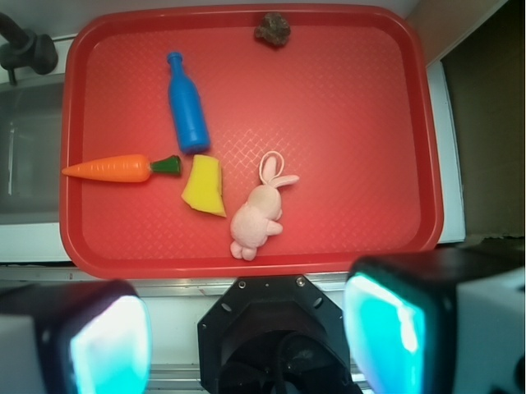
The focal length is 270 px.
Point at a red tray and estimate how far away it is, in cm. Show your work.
Position in the image: (394, 124)
Opposite edges: (61, 149), (434, 132)
Size in pixels = √((434 - 61)² + (149 - 132)²) = 373 px
Real size ≈ 41.3 cm
Distance from the camera = focal length · real size / size in pixels = 270 · 41.3 / 373 = 29.9 cm
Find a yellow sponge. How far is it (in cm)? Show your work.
Position in the image: (206, 187)
Opposite edges: (202, 212), (215, 158)
Size in pixels = √((215 - 202)² + (212 - 158)²) = 56 px
Real size ≈ 5.6 cm
Distance from the camera = focal length · real size / size in pixels = 270 · 5.6 / 56 = 27.0 cm
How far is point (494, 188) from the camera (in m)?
0.272
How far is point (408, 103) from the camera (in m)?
0.310
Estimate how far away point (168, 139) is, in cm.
30.0
